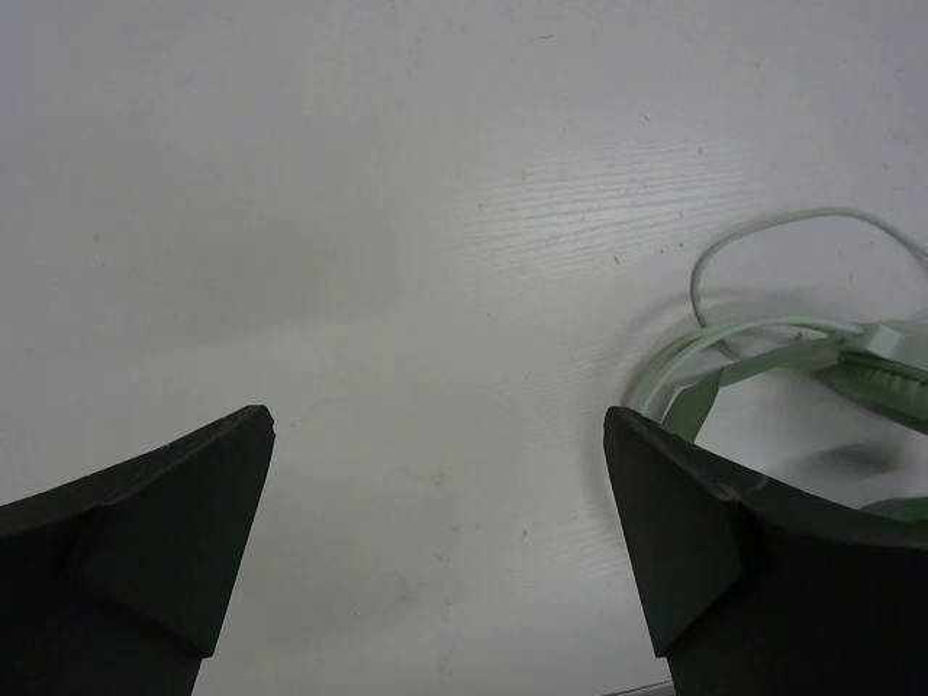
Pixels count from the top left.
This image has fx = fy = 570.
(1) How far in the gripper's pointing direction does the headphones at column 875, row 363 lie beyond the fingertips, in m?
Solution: 0.108 m
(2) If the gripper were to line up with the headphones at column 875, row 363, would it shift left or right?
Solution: right
